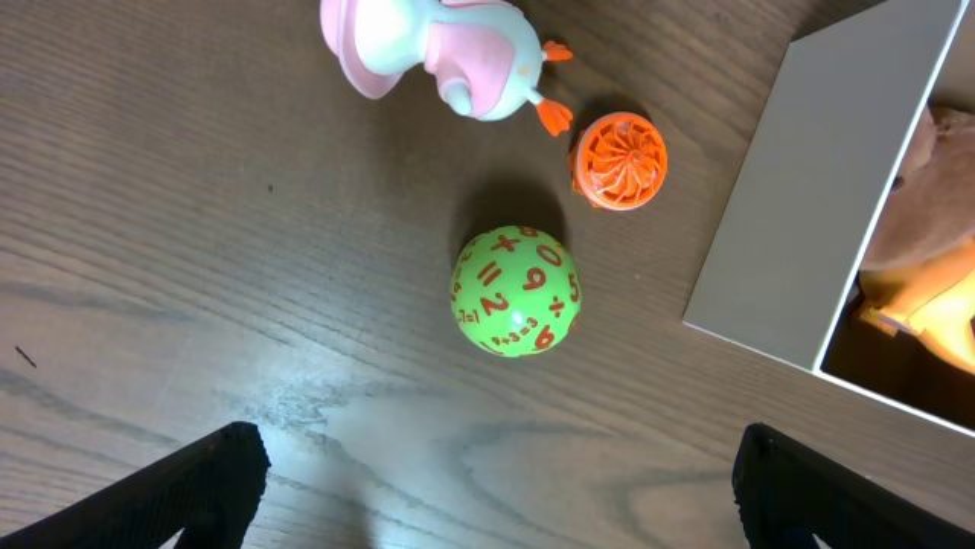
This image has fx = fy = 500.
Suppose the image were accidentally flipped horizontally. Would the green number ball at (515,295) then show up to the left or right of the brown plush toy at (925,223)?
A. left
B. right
B.
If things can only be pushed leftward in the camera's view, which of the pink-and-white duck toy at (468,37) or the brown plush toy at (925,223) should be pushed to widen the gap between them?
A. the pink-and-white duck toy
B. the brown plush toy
A.
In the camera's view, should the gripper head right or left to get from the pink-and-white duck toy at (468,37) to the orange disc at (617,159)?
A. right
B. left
A.
